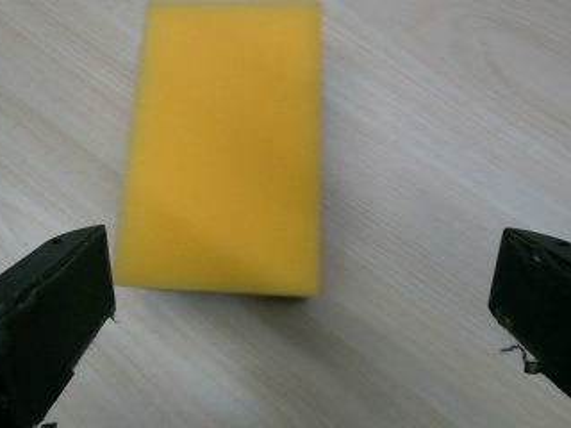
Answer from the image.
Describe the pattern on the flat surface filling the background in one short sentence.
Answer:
It has pale, streaky grain lines running diagonally.
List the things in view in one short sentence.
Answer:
A yellow-orange sponge-like block lies on a light wood-grain surface, with two black gripper fingers at the edges.
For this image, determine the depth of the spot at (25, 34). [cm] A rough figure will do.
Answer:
18
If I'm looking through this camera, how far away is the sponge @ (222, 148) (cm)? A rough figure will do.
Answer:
13
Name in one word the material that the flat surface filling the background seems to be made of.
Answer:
Wood
